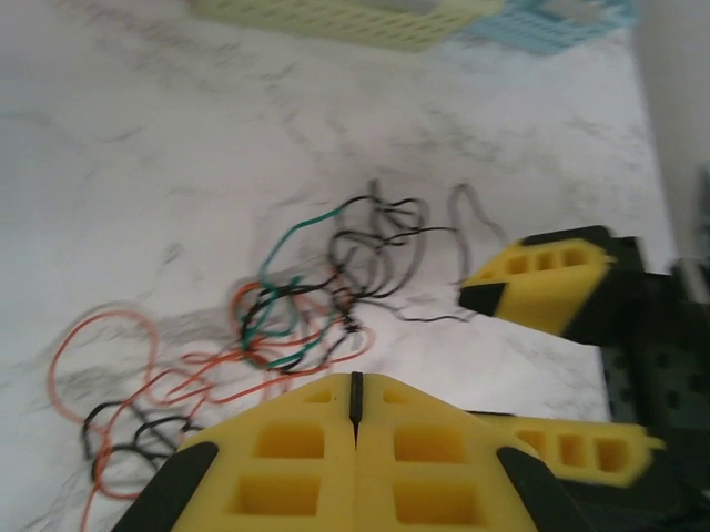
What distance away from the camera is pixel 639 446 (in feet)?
0.45

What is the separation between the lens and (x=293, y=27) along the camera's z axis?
29.7cm

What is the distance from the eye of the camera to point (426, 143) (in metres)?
0.37

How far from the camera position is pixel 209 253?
26.2 cm

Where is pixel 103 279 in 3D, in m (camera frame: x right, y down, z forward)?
(-0.134, 0.008, 0.231)

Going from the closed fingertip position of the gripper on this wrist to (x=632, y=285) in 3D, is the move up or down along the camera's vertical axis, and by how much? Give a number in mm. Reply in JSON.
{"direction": "up", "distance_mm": 21}

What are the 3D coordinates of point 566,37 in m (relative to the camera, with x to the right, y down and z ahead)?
(0.213, -0.228, 0.429)

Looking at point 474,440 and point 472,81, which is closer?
point 474,440

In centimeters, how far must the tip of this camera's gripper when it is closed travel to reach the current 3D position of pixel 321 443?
2.8

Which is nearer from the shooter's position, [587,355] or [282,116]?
[282,116]

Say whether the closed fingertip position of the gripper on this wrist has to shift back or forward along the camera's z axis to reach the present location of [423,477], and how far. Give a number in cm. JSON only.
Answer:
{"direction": "back", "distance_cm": 3.6}

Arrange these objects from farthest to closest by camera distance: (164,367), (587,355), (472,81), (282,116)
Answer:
(587,355) → (472,81) → (282,116) → (164,367)

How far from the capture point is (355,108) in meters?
0.33

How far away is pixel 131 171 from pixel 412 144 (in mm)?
213

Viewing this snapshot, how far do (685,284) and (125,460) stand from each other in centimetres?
28.0

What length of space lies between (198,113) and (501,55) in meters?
0.32

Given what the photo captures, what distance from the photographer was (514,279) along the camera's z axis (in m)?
0.19

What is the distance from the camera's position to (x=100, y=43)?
0.24 metres

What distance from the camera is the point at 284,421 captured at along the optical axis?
0.07 metres

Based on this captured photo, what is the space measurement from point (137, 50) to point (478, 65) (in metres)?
0.30

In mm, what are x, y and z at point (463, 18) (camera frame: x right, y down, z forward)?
(81, -181, 314)

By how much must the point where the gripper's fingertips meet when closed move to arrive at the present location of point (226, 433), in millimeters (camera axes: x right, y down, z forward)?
(-21, -3, -28)

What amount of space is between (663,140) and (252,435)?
0.77m

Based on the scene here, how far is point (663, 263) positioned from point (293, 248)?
0.53 meters

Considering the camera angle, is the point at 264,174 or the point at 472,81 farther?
the point at 472,81

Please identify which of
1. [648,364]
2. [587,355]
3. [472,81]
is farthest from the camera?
[587,355]

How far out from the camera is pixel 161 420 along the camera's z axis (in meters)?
0.24
